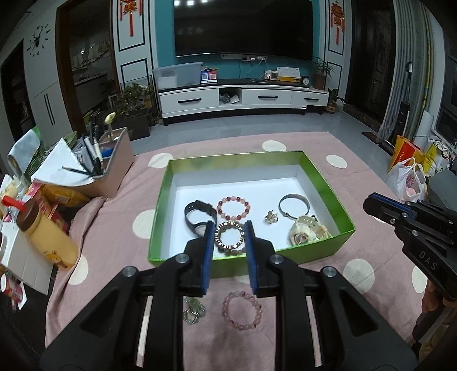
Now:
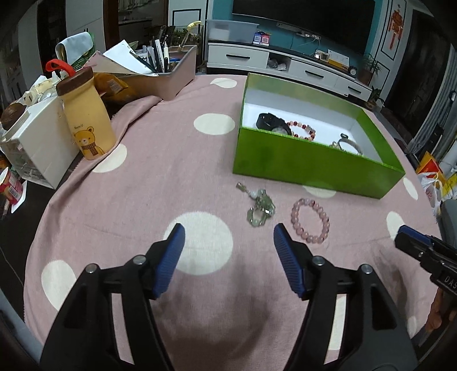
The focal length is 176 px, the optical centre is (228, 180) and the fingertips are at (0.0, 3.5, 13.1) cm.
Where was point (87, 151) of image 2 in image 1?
[59, 265]
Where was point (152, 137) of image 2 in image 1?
[103, 246]
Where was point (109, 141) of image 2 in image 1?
[73, 253]
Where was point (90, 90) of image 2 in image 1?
[43, 220]
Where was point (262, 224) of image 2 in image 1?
[195, 322]
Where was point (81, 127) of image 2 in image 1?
[48, 252]
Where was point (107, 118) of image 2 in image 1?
[64, 236]
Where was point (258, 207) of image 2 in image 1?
[189, 309]
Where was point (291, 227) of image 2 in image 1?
[222, 320]
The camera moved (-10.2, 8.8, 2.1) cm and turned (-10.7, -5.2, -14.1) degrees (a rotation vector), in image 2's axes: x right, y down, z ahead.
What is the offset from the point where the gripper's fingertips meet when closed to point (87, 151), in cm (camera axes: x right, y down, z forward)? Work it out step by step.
In image 1: (59, 265)
Lens distortion: too large to triangulate
Estimated depth: about 20.6 cm
Right of the camera: about -22.0 cm
Down from the camera: about -4.6 cm
Offset = (right, down, depth) - fingertips = (-22.0, -4.6, 20.6) - (0.0, 3.5, 13.1) = (-22.0, -8.1, 7.5) cm
Between the fingers? no
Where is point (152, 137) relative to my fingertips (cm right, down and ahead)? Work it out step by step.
In image 1: (103, 246)
Lens distortion: too large to triangulate
Estimated depth: about 26.1 cm
Right of the camera: about -12.4 cm
Down from the camera: about -7.1 cm
Offset = (right, down, depth) - fingertips = (-12.4, -7.1, 26.1) - (0.0, 3.5, 13.1) = (-12.4, -10.6, 13.0) cm
Between the fingers? no
